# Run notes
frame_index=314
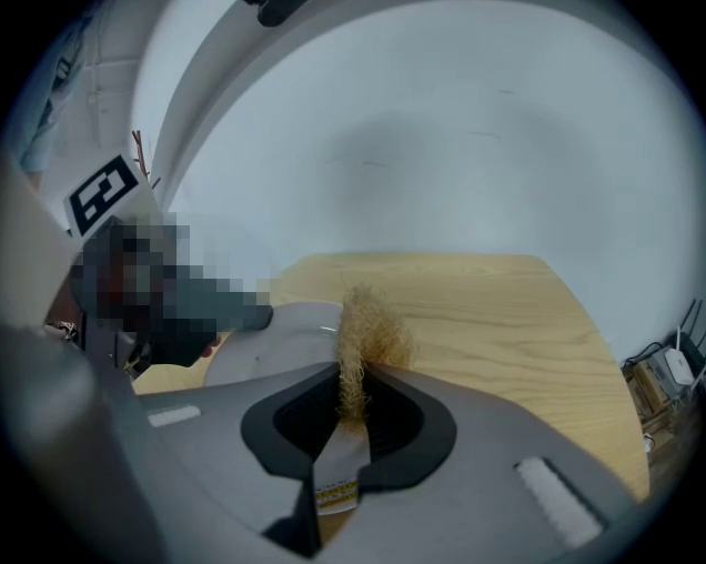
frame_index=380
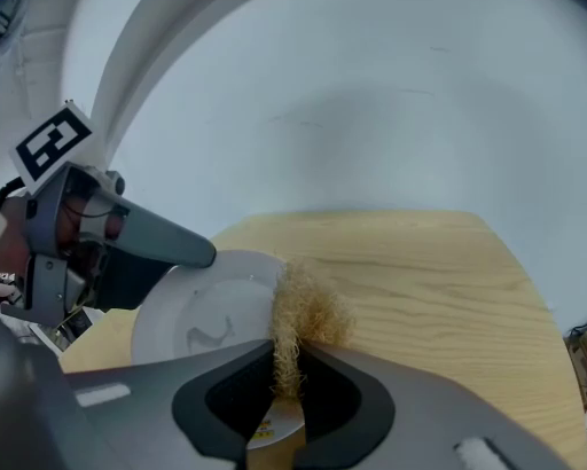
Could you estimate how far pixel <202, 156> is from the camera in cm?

approximately 50.4 centimeters

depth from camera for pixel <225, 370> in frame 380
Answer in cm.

approximately 5.6 centimeters

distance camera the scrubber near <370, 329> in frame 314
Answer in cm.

approximately 11.1 centimeters

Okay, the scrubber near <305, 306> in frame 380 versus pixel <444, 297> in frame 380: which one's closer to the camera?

the scrubber near <305, 306> in frame 380

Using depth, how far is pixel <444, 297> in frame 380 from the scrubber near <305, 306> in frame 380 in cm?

approximately 13.6 centimeters

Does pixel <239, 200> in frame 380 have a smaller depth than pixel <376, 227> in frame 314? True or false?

false

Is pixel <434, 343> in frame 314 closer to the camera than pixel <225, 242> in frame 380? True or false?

true

